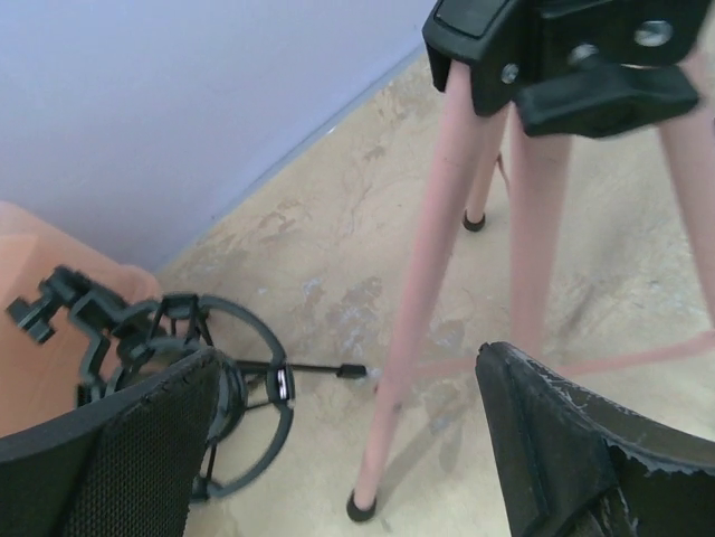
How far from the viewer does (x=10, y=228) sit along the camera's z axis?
0.261 m

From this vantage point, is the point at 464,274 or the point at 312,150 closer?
the point at 464,274

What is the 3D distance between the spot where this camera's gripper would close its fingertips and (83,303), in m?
0.158

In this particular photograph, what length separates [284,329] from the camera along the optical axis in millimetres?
422

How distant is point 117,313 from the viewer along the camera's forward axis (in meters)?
0.235

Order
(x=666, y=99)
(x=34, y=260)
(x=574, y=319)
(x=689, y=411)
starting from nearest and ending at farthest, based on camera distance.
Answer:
1. (x=666, y=99)
2. (x=34, y=260)
3. (x=689, y=411)
4. (x=574, y=319)

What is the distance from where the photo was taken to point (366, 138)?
51.6cm

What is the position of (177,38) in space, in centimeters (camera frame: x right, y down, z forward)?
(-15.8, -20.2, 43.0)

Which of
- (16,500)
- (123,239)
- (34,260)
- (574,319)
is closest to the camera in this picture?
(16,500)

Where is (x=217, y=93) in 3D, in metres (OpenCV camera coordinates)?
(-0.136, -0.171, 0.477)

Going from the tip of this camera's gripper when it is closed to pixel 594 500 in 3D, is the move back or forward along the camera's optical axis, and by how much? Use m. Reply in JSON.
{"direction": "back", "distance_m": 0.069}

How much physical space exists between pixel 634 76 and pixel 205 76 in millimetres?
444

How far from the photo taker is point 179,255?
503 millimetres

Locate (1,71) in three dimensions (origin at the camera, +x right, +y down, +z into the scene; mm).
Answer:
(-263, -146, 368)

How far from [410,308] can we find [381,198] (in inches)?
12.10

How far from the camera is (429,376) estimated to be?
1.198ft

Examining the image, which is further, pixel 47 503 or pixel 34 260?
pixel 34 260

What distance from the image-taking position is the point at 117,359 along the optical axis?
0.781 feet

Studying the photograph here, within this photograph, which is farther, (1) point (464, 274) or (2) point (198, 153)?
(2) point (198, 153)

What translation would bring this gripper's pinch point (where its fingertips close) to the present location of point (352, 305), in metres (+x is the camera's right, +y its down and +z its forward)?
(-0.004, 0.006, 0.268)

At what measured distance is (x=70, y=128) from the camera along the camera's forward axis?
1.357ft

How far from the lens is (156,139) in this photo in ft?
1.516

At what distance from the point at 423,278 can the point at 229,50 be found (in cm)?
39.5

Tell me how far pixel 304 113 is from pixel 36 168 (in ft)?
0.867

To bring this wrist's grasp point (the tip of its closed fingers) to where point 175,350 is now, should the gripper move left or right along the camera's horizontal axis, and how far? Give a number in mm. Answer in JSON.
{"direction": "left", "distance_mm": 82}

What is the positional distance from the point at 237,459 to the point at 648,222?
380mm

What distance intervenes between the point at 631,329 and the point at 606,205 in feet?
0.376
